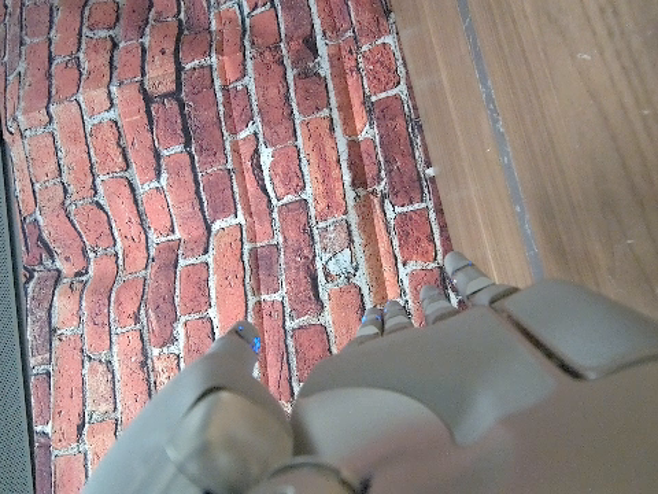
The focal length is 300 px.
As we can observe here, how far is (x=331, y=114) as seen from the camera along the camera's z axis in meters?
0.558

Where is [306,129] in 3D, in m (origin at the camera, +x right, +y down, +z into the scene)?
(-0.038, -0.193, 0.558)

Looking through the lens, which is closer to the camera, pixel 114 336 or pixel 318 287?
pixel 318 287

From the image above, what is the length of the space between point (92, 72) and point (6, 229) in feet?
2.969

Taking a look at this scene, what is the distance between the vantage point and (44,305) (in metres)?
0.647

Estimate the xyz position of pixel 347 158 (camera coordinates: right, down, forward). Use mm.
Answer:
(35, -142, 539)

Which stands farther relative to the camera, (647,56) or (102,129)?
(102,129)

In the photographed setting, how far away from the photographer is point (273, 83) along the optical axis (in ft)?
1.917

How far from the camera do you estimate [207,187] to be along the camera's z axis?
0.593m

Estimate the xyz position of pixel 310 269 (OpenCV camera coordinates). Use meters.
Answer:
(-0.029, 0.036, 0.523)

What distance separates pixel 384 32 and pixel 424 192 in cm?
28.2

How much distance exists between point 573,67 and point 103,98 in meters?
0.758

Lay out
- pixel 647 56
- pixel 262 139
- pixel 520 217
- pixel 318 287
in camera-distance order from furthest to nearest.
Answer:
pixel 262 139 → pixel 318 287 → pixel 520 217 → pixel 647 56

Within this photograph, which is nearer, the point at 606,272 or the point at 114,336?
the point at 606,272

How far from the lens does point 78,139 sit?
0.641 metres

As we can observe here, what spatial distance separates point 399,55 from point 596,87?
0.477 meters

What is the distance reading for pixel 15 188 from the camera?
0.683m

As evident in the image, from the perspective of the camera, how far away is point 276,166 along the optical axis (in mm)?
565

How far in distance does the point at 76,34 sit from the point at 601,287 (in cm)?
95.6

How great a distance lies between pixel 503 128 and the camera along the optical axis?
22.6 centimetres

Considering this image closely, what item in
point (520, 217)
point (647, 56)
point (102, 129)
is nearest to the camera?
point (647, 56)

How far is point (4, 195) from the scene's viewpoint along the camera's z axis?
122.9 cm

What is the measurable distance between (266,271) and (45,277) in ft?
1.564
